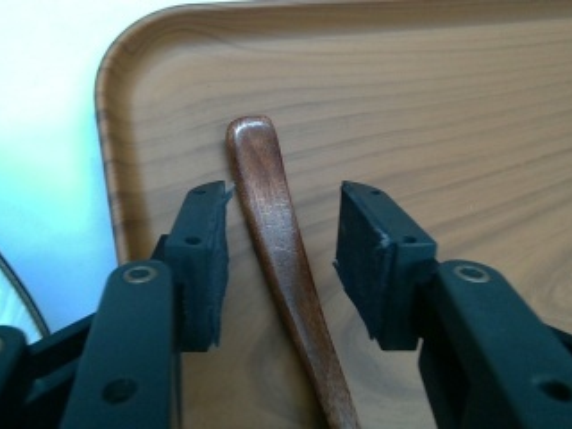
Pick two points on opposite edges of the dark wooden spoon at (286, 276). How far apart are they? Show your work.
Physical span ≈ 1.3 cm
Edges: (267, 282), (310, 270)
Span in the image = sqrt((310 - 267)^2 + (282 - 270)^2) = 45 px
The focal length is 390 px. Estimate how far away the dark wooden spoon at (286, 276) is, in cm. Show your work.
Depth = focal length * physical span / span in the image = 390 * 1.3 / 45 = 11.3 cm
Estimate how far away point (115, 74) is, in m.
0.115
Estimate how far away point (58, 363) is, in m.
0.064
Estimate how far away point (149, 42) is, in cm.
12.3
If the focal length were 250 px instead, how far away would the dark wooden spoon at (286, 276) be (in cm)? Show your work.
Depth = focal length * physical span / span in the image = 250 * 1.3 / 45 = 7.2 cm
